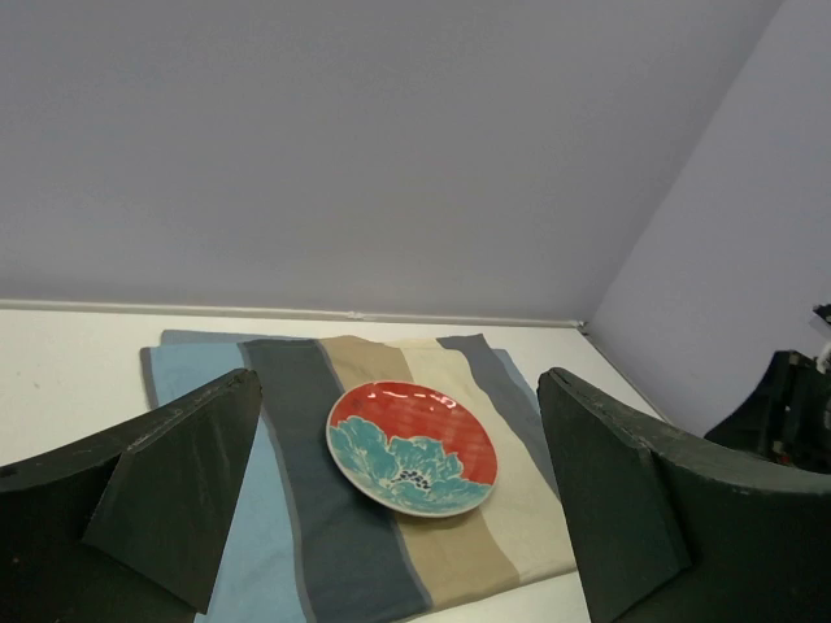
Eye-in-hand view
### In the left-right direction, how far is the placemat seen at (316, 552) from the fingers? I need it in centimeters. Roughly is fine.
That's 9 cm left.

### What's the forward offset of the placemat seen at (316, 552) from the fingertips along the tool axis? I need it in centimeters. Roughly is fine.
About 5 cm along the axis.

